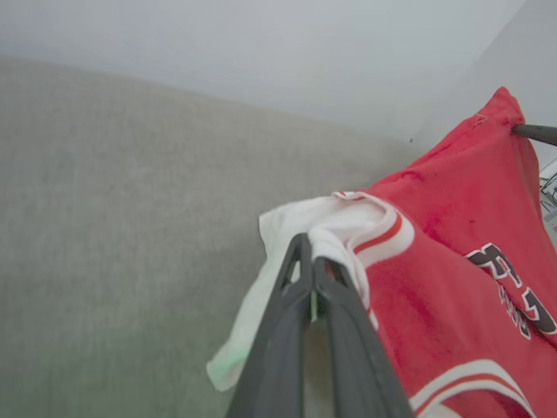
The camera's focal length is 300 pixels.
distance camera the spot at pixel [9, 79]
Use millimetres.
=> 240 mm.
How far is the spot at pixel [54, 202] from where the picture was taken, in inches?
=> 7.2 in.
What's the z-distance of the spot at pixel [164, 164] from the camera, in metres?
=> 0.233 m.
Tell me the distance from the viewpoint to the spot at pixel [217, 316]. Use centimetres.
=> 16.9 cm.
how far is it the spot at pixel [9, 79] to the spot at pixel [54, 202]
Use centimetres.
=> 13.8 cm.
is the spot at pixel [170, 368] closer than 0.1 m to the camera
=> Nope.
